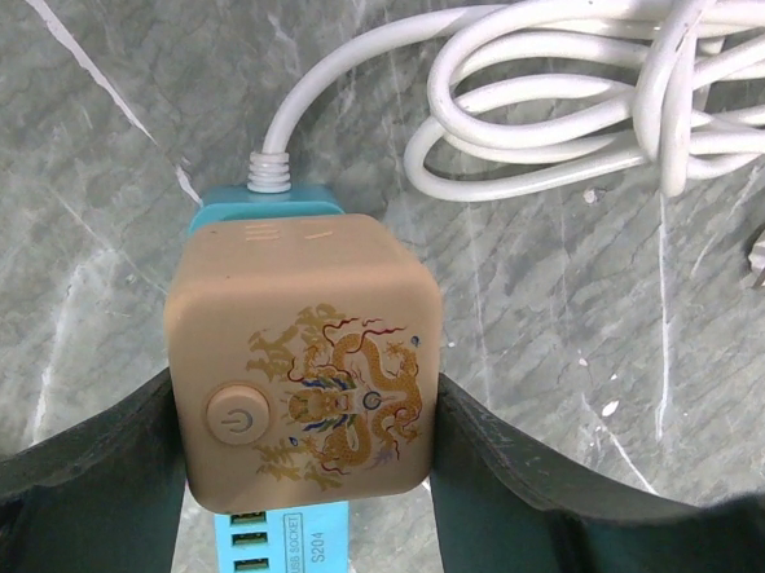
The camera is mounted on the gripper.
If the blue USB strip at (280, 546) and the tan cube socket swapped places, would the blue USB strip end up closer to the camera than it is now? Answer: Yes.
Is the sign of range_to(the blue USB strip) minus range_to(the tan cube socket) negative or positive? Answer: Positive.
